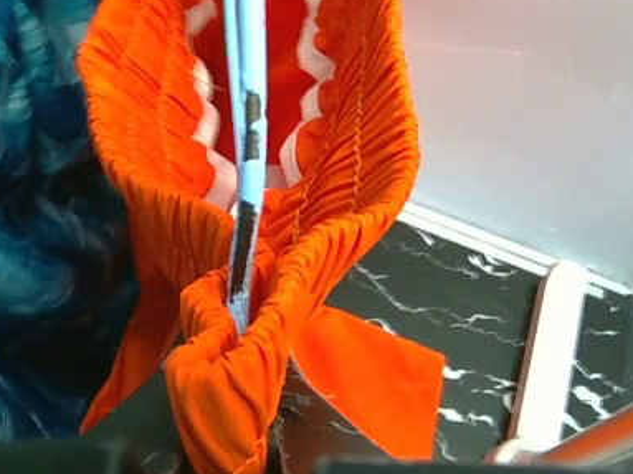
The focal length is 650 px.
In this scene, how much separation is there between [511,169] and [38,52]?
0.433m

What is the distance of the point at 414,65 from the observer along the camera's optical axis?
20.13 inches

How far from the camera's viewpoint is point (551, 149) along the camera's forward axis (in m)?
0.536

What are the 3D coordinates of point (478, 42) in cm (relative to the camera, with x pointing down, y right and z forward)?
(-14.0, 11.5, 48.2)

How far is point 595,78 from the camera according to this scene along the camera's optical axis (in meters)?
0.477

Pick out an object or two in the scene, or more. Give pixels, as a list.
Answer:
- pale hanger wire (242, 56)
- orange shorts (346, 106)

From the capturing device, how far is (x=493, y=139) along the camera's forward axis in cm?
54.4

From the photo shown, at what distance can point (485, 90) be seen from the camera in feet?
1.675

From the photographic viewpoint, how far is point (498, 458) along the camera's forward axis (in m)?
0.451

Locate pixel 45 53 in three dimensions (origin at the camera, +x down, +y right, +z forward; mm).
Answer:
(-65, -96, 221)

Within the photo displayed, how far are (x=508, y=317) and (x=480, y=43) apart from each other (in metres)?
0.216

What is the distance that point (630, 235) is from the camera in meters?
0.586

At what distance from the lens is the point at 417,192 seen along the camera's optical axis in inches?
23.40
